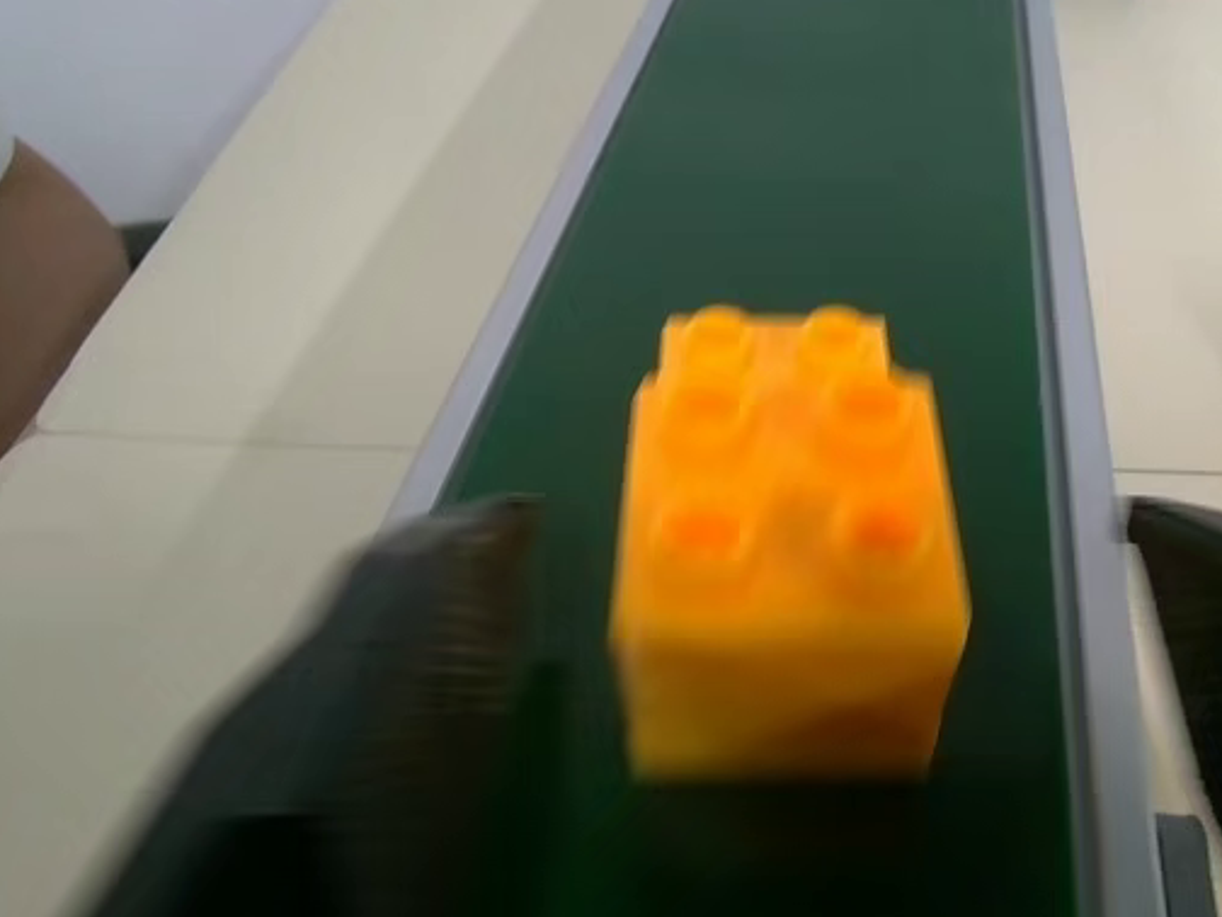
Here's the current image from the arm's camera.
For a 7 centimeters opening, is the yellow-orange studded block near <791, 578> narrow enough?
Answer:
Yes.
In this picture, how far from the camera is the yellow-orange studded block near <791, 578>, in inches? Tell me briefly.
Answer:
The yellow-orange studded block near <791, 578> has a depth from the camera of 3.3 inches.
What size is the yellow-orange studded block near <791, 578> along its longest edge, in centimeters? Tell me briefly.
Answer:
Measured along its longest side, the yellow-orange studded block near <791, 578> is about 5.2 centimeters.
